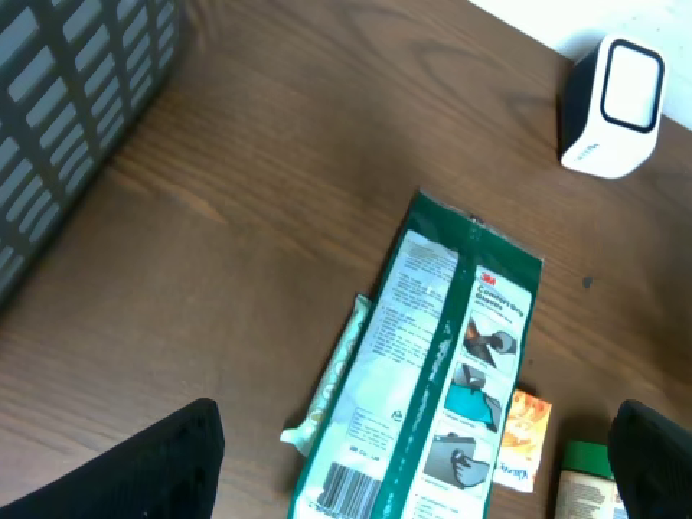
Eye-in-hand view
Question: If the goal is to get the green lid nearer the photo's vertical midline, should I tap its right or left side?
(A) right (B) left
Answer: A

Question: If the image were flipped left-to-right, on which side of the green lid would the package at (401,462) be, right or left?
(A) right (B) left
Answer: A

